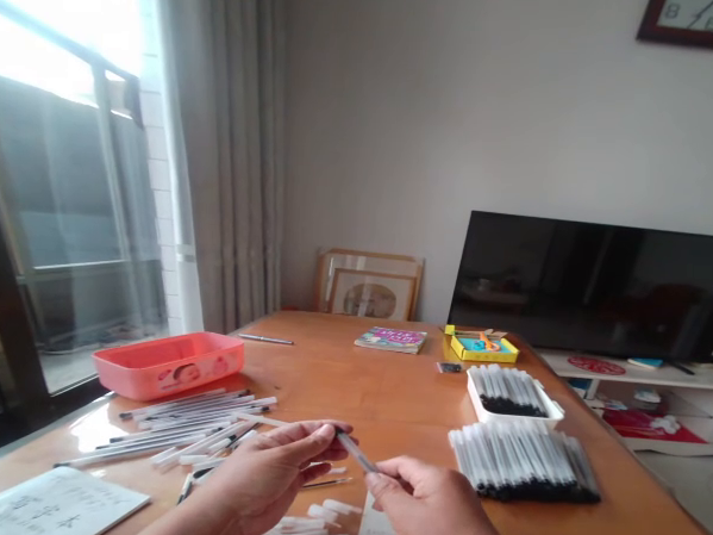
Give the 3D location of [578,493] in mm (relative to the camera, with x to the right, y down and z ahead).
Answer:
(247, 330, 334)

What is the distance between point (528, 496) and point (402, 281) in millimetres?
1525

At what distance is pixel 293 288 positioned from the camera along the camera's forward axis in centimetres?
182.2

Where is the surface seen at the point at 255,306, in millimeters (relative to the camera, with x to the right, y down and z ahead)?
(-367, 197, 1459)

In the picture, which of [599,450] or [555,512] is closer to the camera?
[555,512]

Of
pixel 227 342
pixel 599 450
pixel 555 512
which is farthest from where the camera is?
pixel 227 342

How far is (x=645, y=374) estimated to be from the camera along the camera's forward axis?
4.904ft

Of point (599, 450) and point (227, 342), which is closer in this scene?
point (599, 450)

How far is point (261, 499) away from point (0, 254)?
3.002 feet

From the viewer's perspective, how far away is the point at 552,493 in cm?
33.7

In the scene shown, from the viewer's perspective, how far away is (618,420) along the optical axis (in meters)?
1.654

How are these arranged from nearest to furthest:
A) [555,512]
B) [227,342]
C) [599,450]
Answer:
[555,512] < [599,450] < [227,342]

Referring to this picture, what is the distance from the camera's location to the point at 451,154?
7.318 feet

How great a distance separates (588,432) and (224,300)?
117.2 centimetres

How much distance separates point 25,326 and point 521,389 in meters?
1.057

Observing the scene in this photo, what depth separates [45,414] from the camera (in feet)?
3.243

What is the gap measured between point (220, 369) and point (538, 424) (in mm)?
547

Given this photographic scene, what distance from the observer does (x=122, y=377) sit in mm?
584

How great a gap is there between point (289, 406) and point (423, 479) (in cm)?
37.7

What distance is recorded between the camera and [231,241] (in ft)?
4.362

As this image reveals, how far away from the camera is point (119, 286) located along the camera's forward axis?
1.425 metres

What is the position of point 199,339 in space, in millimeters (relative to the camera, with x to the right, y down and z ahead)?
(-316, 196, 798)
